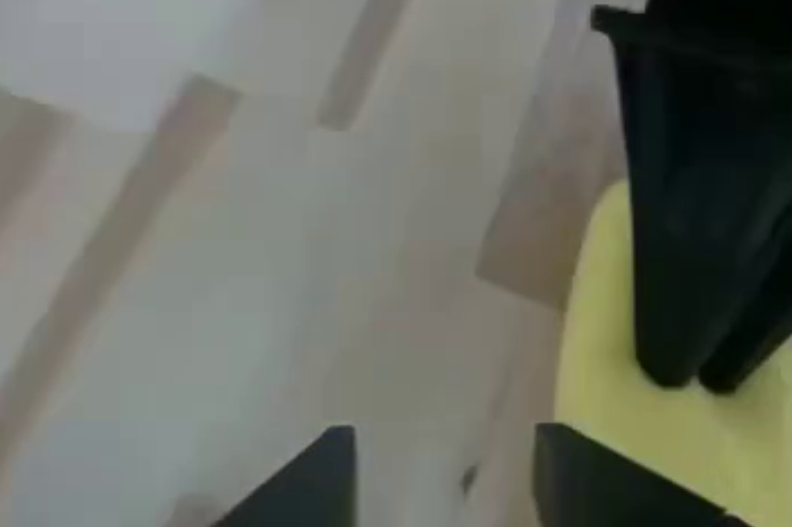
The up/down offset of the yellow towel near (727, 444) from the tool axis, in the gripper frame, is 42 millimetres down.
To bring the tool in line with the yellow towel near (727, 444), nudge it right.
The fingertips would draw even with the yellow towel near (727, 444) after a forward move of 75 millimetres.
